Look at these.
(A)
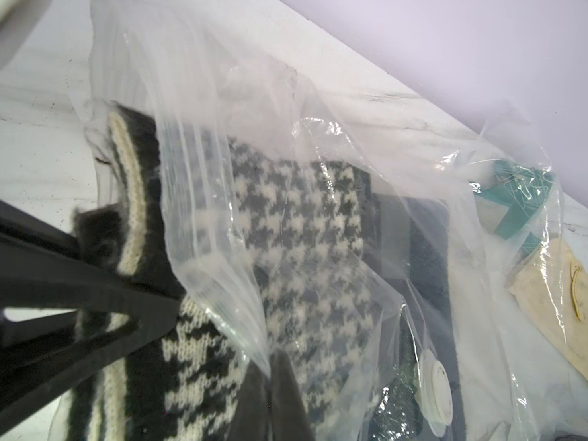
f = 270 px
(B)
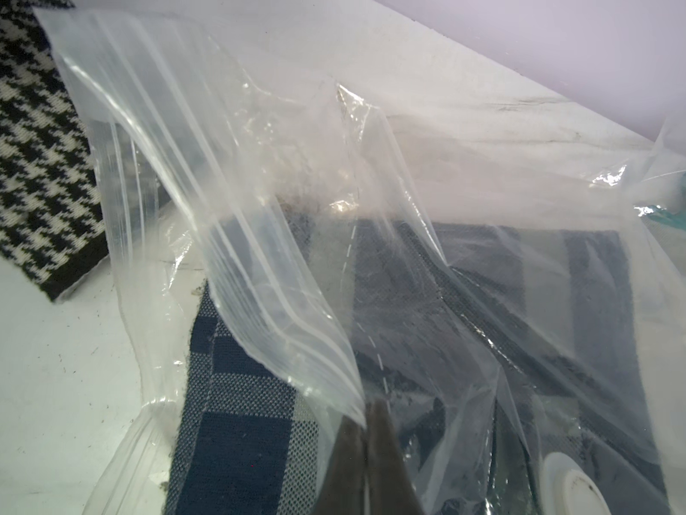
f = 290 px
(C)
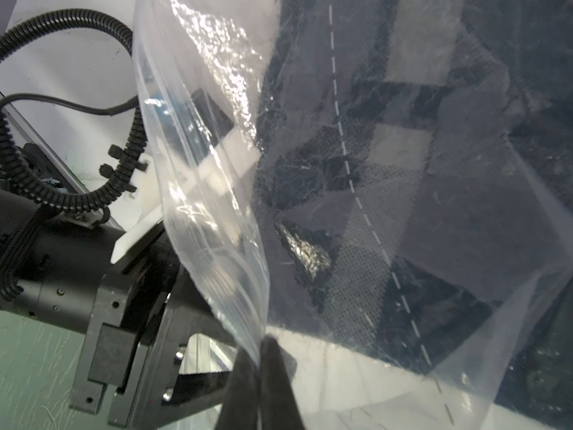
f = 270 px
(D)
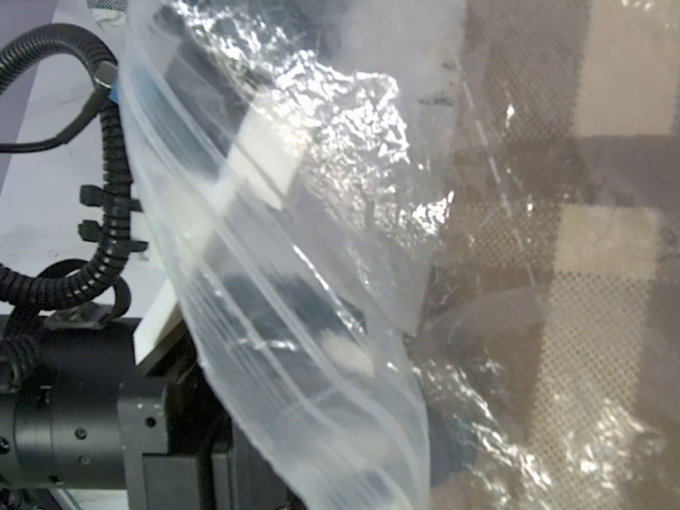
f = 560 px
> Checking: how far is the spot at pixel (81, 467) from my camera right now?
7.9 inches
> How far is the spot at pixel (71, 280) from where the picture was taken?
8.8 inches
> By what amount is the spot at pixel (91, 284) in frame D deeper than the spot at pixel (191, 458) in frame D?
1.7 inches
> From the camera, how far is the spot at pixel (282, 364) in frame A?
3.4 inches
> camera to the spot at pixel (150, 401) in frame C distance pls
5.2 inches
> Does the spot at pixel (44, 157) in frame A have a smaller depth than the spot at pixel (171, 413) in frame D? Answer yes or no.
no
